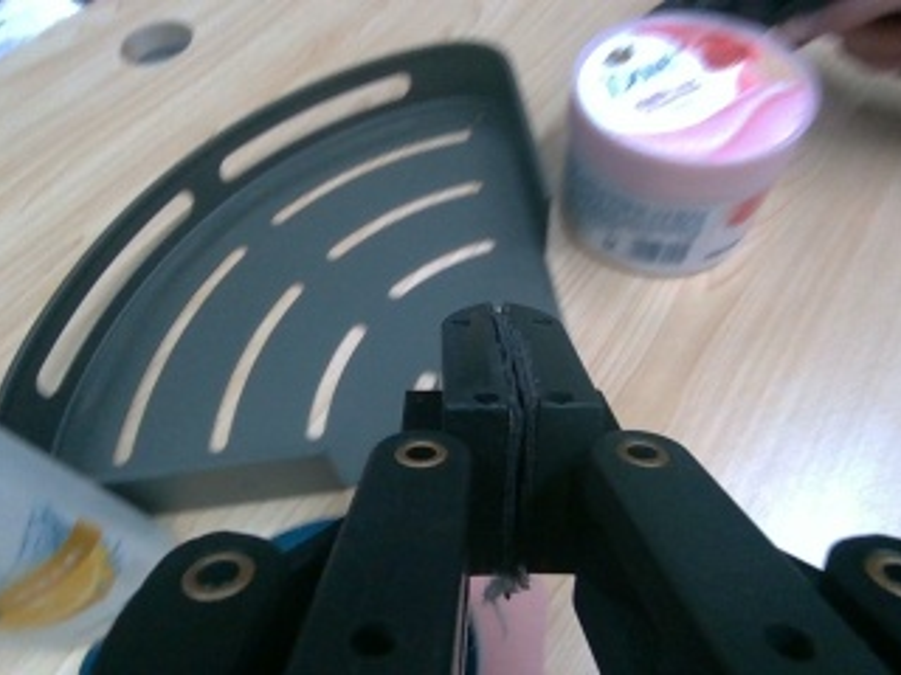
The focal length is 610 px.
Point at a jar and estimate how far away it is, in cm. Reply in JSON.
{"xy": [691, 133], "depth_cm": 22.3}
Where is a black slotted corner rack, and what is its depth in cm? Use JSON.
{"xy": [268, 322], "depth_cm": 28.4}
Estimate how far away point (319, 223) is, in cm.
31.3
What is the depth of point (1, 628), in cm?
17.5
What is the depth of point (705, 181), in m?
0.225
